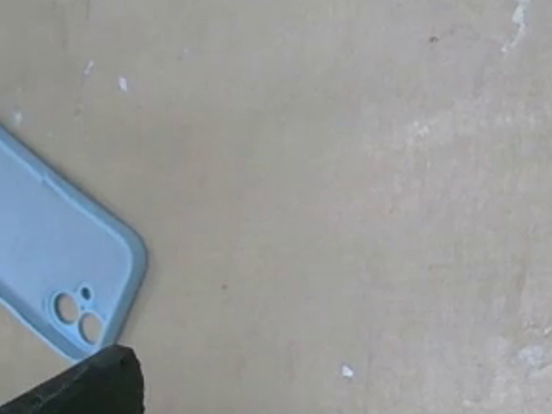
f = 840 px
Prompt: The case — depth? Reply in plain English.
Response: About 44.2 centimeters.

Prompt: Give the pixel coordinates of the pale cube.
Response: I can't see the pale cube here.

